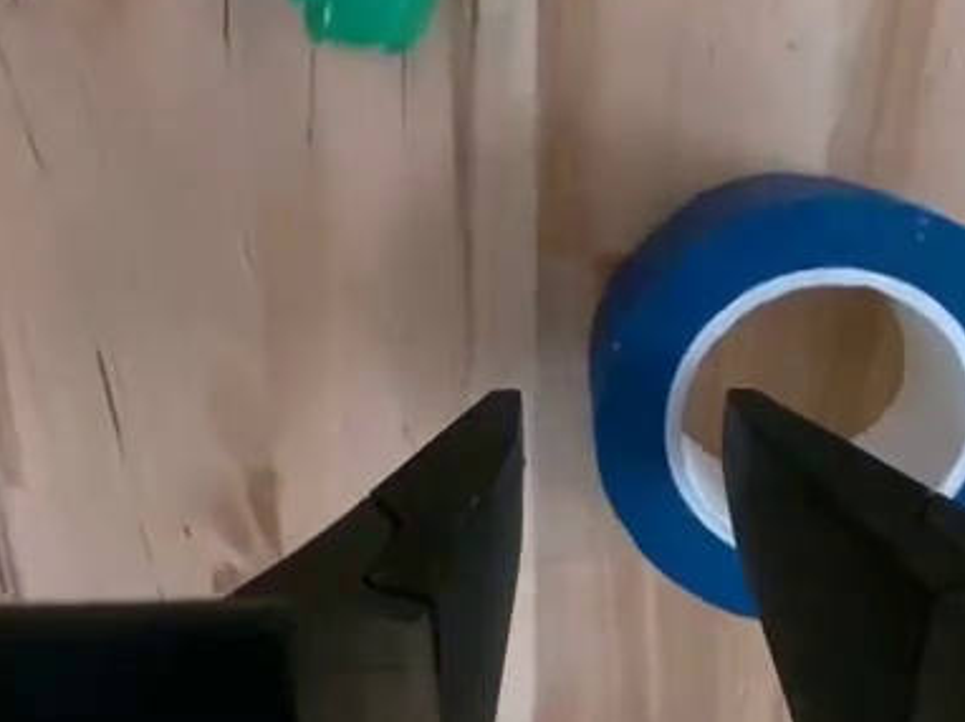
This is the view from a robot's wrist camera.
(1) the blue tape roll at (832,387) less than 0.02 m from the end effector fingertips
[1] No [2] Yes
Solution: 1
